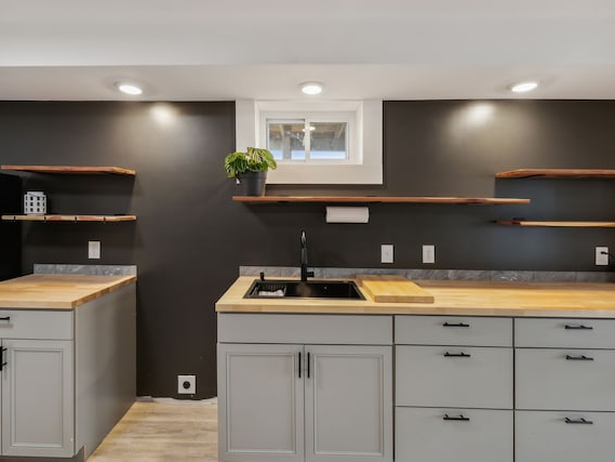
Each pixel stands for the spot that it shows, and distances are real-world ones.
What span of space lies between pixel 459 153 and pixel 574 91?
0.71 metres

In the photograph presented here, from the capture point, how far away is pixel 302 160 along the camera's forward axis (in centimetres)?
239

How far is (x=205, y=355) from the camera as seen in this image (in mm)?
2302

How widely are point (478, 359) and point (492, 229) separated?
0.99 meters

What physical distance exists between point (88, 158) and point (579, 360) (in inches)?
117

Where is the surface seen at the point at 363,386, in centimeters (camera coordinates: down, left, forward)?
(73, -26, 165)

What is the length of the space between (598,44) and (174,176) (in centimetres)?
246

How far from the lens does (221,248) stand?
2.30 metres

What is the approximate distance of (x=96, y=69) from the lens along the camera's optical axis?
179cm

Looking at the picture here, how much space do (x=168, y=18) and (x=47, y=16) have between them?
2.02 ft

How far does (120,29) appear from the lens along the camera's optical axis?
5.73ft

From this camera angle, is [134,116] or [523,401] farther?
[134,116]

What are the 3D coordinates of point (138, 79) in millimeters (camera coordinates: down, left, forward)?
(-849, 947, 1908)

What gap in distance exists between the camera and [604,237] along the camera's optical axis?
2287 mm

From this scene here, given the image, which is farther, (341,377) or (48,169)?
(48,169)

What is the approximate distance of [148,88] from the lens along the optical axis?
203 cm

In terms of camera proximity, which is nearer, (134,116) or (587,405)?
(587,405)

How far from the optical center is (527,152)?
2.29 meters

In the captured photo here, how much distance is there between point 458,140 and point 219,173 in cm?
157

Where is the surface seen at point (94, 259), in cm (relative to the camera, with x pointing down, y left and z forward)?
(19, 143, 227)

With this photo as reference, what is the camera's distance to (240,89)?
2066mm
